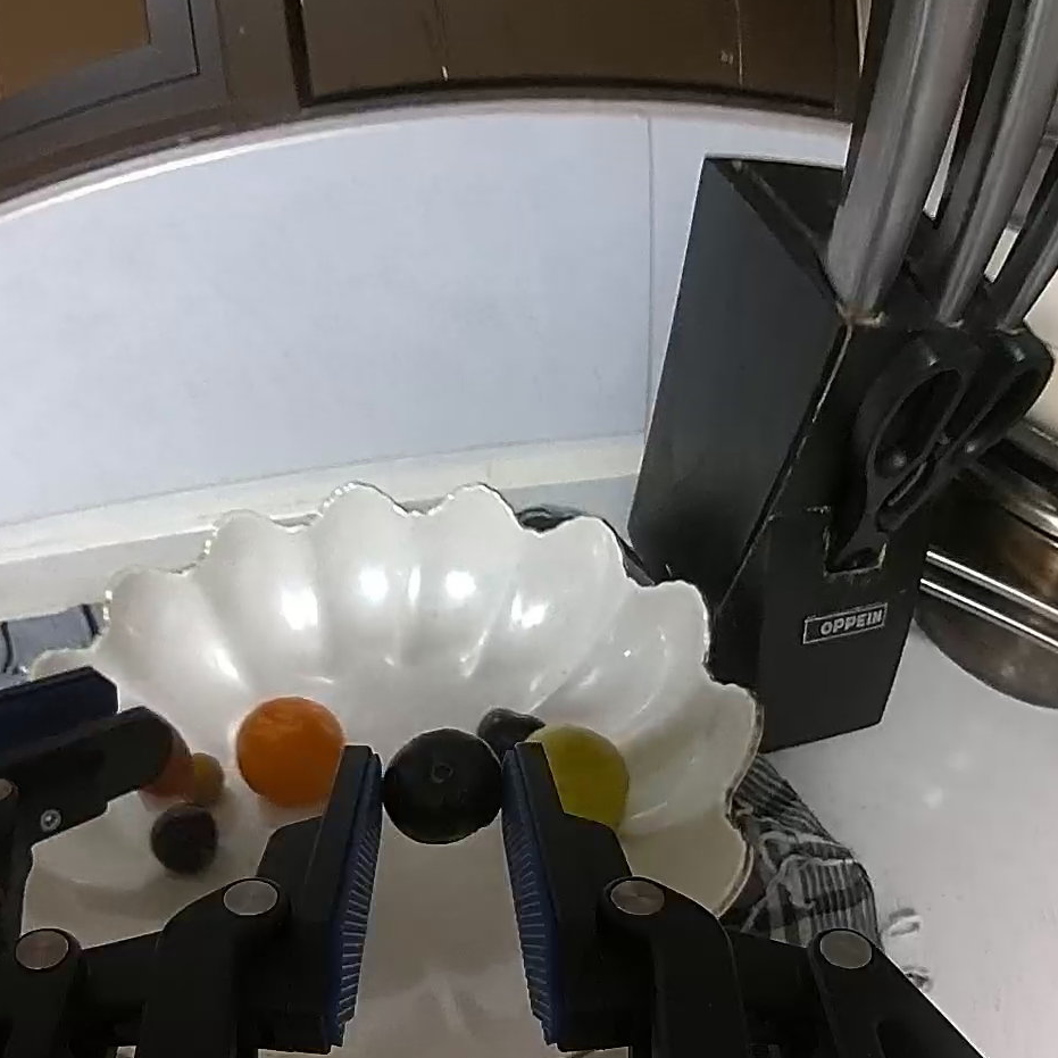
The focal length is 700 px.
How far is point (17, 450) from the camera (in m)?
0.363
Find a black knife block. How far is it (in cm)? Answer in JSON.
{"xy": [749, 463], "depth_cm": 22.7}
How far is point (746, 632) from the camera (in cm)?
25.3
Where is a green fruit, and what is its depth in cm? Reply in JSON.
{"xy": [591, 775], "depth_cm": 22.9}
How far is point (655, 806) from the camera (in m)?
0.235
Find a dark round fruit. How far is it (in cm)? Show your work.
Location: (440, 790)
Edge pixels: (442, 730), (442, 842)
Apparent span = 842 − 730 = 112 px
Actual span ≈ 2.0 cm
Distance from the camera = focal length × actual span / apparent span = 700 × 2.0 / 112 = 12.5 cm
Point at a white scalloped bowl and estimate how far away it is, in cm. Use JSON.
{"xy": [408, 621], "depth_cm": 34.4}
